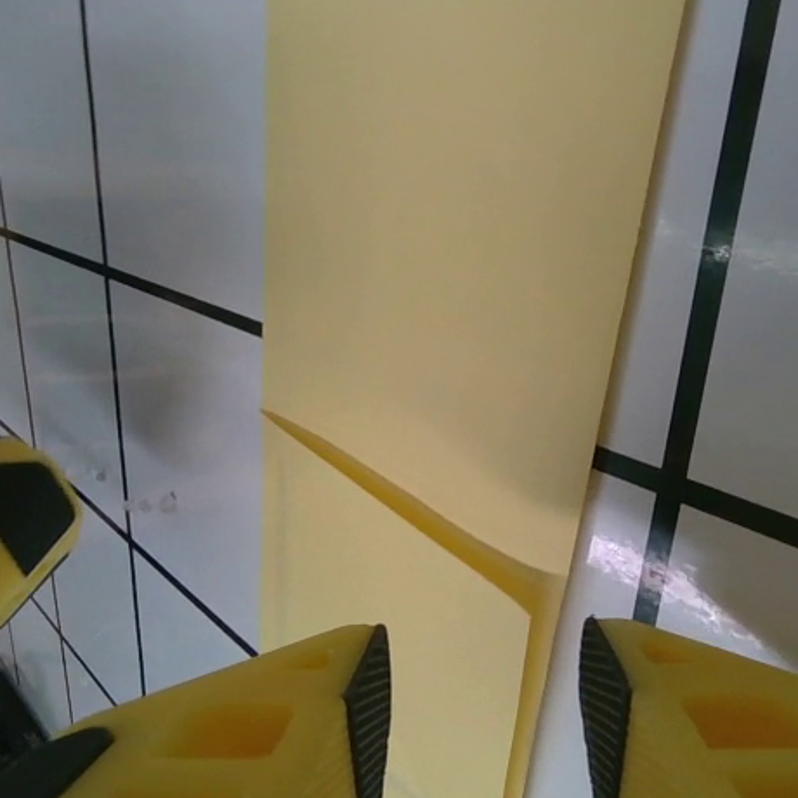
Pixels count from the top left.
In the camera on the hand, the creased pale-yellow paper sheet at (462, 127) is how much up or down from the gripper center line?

Up by 6.3 cm.

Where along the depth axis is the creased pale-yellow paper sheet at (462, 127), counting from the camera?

11.3 cm.

